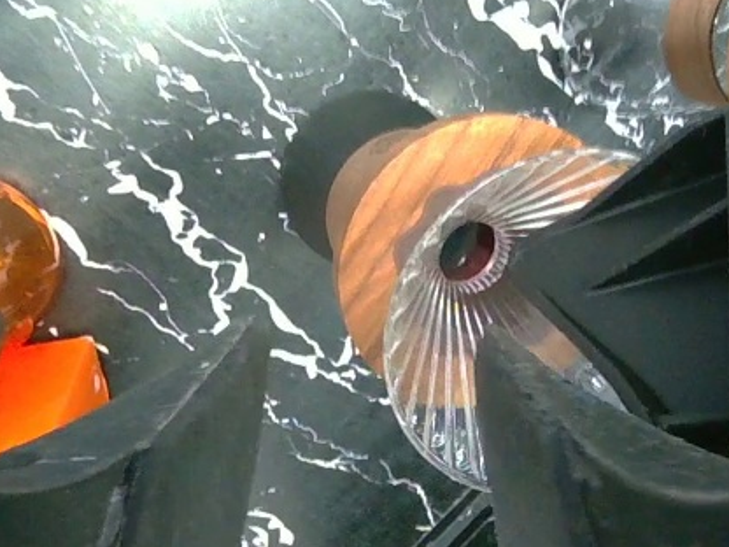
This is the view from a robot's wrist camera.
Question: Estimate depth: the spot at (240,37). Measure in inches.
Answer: 12.5

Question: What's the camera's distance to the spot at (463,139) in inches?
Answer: 8.1

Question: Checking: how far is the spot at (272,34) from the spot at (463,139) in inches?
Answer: 6.0

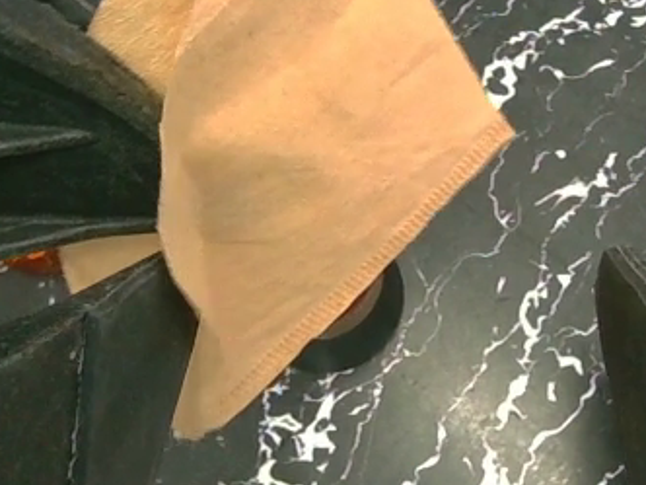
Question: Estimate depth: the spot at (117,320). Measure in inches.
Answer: 4.5

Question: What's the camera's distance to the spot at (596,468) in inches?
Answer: 16.9

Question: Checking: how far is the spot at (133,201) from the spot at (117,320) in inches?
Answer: 1.5

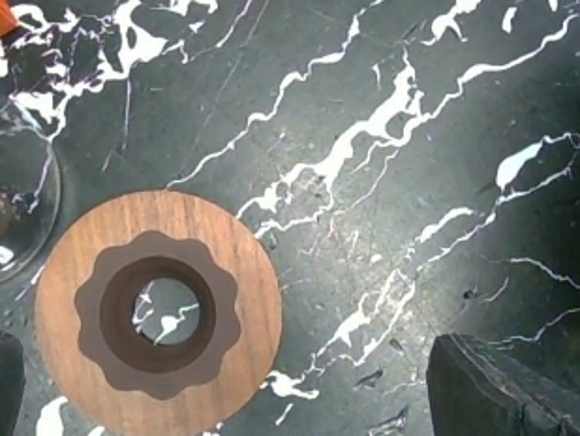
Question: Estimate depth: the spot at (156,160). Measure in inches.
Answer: 12.8

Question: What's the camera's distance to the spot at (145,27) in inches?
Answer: 13.0

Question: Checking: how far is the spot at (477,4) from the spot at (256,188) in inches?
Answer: 5.0

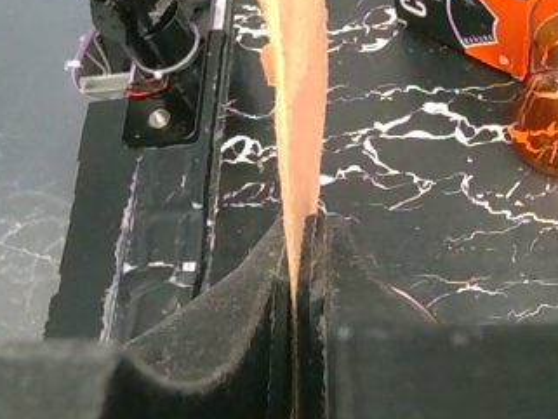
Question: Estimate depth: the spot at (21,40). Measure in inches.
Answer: 28.5

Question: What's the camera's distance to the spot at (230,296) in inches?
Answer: 3.8

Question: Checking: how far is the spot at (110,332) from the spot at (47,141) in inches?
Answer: 8.1

